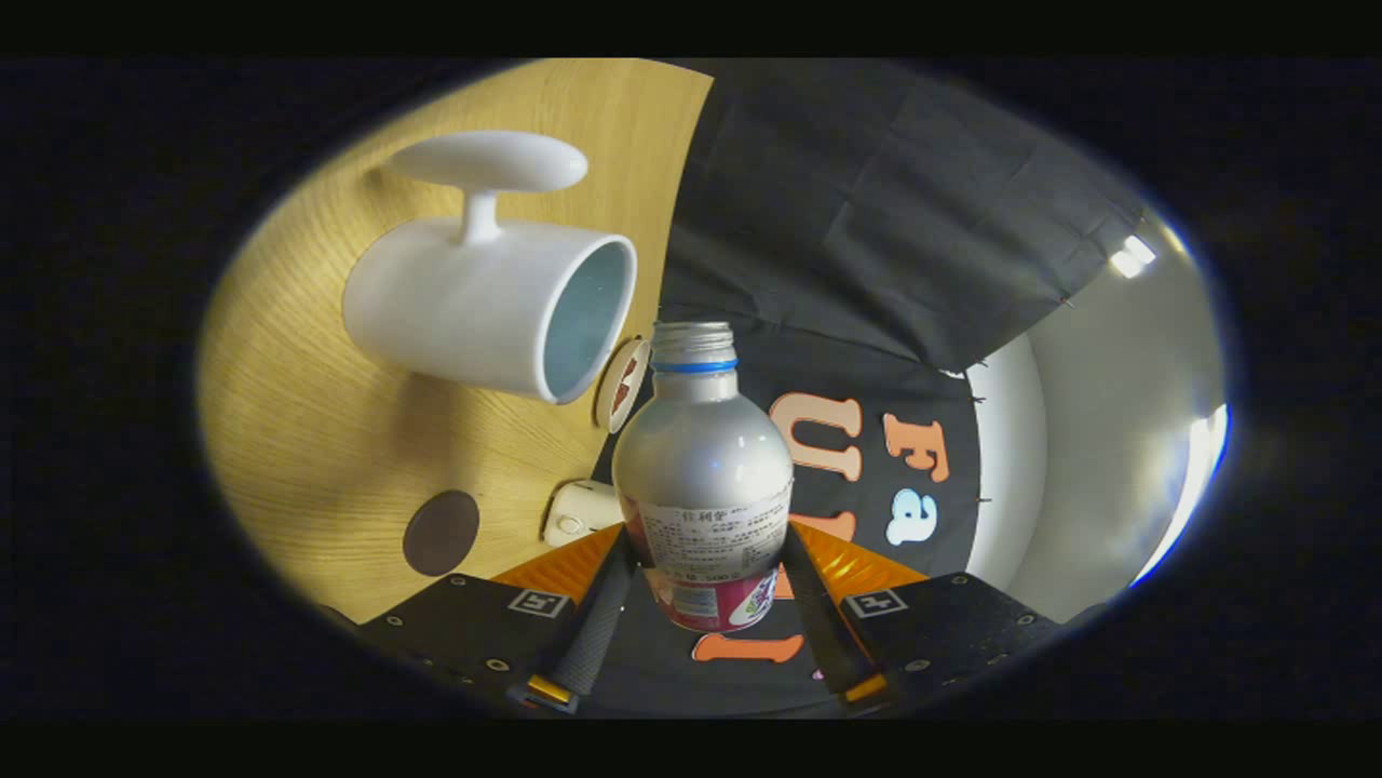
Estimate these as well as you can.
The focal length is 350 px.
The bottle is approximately 5.9 centimeters in width.
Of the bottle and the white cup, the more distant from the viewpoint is the bottle.
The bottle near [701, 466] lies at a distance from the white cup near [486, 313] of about 7.6 centimeters.
